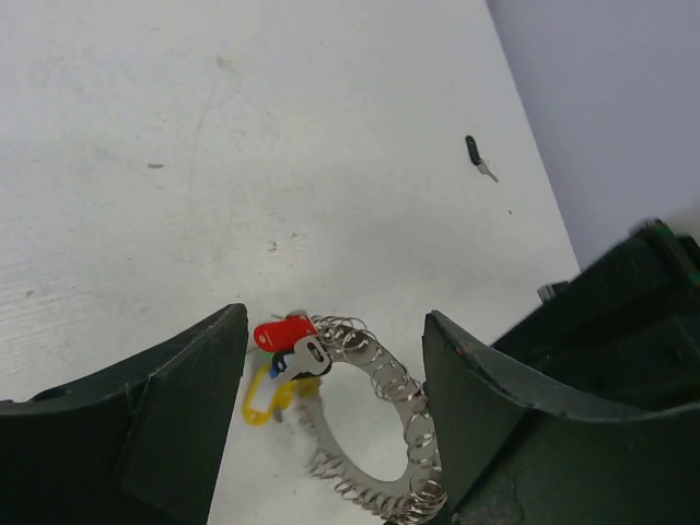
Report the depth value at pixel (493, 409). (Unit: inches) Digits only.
3.0

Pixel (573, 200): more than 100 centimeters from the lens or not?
No.

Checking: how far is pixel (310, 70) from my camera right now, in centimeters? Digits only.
46.0

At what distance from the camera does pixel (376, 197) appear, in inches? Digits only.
18.8

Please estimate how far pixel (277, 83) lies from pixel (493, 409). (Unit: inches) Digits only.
16.5

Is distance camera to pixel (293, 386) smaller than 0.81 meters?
Yes.

